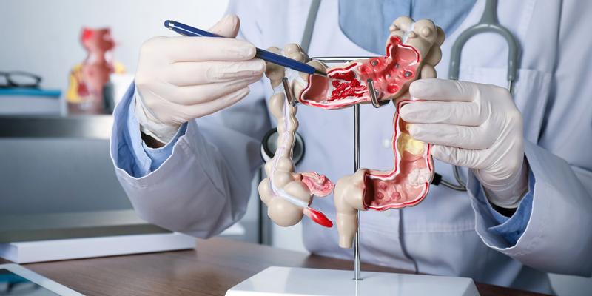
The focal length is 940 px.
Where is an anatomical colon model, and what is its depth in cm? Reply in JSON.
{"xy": [343, 94], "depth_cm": 81.1}
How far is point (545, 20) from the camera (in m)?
0.973
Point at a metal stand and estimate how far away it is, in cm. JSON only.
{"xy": [355, 169], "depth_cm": 84.5}
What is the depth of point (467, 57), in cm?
100.6
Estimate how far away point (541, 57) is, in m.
0.978
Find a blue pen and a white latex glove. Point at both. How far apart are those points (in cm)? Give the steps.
Blue pen: at (257, 55), depth ≈ 79.7 cm
White latex glove: at (473, 133), depth ≈ 78.2 cm
Gap in the image plane ≈ 19.1 cm
Depth gap = 79.7 − 78.2 = 1.5 cm
Straight-line distance = √(gap in the image plane² + depth gap²) = √(19.1² + 1.5²) = 19.2 cm
